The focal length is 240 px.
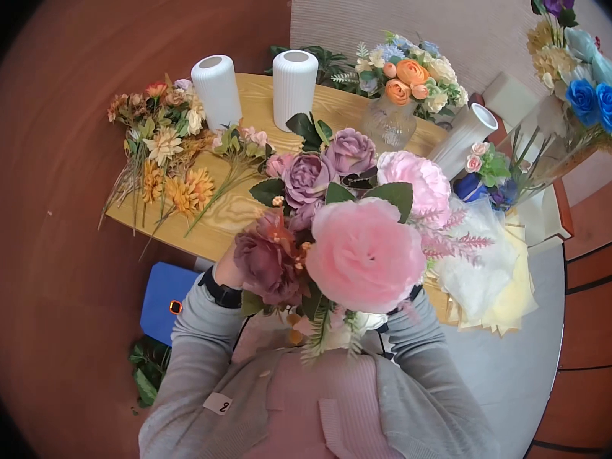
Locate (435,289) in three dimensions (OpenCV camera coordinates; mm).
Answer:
(285, 132, 450)

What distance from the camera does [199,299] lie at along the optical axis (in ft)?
0.961

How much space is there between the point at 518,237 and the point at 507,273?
209 millimetres

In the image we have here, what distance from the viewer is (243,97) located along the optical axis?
62.4 cm

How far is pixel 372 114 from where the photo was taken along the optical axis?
458 mm

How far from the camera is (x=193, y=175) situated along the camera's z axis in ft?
1.563

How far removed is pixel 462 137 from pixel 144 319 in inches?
43.77

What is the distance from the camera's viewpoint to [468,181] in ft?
1.615

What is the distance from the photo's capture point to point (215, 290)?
291 mm

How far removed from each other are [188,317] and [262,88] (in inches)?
25.51

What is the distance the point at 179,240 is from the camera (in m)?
0.448

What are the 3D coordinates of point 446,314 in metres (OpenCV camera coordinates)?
(0.310, 0.190, 0.428)

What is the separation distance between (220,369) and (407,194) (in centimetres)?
29.9

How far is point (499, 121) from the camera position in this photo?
3.513 feet

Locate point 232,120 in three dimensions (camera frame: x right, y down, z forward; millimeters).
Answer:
(-178, -260, 498)

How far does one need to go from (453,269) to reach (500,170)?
0.872 ft

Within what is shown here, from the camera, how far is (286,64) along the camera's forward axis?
392mm

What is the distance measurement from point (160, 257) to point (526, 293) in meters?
1.203
